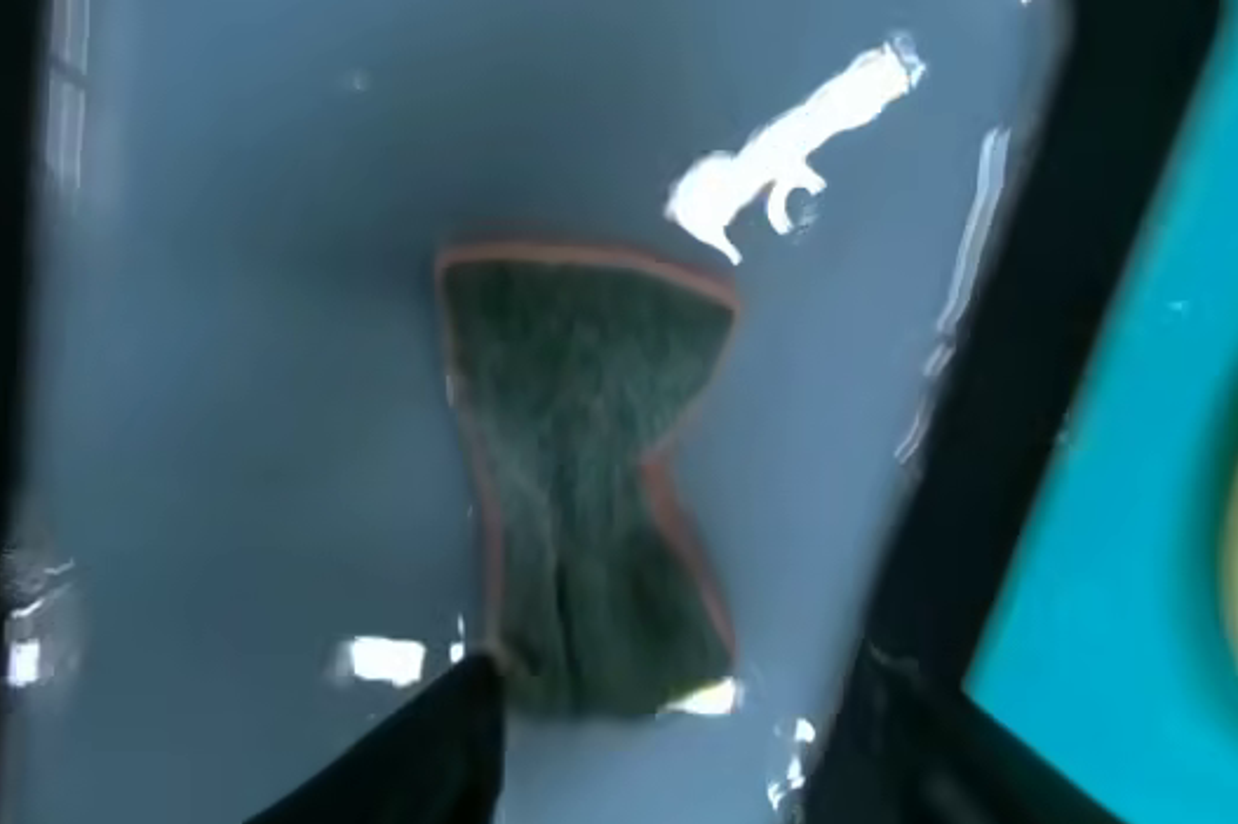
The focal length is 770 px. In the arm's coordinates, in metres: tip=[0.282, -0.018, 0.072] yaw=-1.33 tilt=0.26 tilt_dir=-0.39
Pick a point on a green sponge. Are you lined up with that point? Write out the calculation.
Green sponge: pixel (576, 508)
Going straight down, the gripper lands at: (646, 530)
Error right in the image ≈ -0.013 m
Error up in the image ≈ 0.005 m
Image right, in the arm's axes = (cos(yaw), sin(yaw)) = (cos(-1.33), sin(-1.33)) = (0.238, -0.971)
Image up, in the arm's axes = (-sin(yaw), cos(yaw)) = (0.971, 0.238)
Move = error right * image right + error up * image up = -0.013 * (0.238, -0.971) + 0.005 * (0.971, 0.238) = (0.002, 0.014) m
Target = tip + move = (0.282, -0.018) + (0.002, 0.014) = (0.284, -0.004) m
Distance to move = sqrt(0.002^2 + 0.014^2) = 0.014 m
Lined up (within 0.02 m)? 0.014 < 0.02, so yes
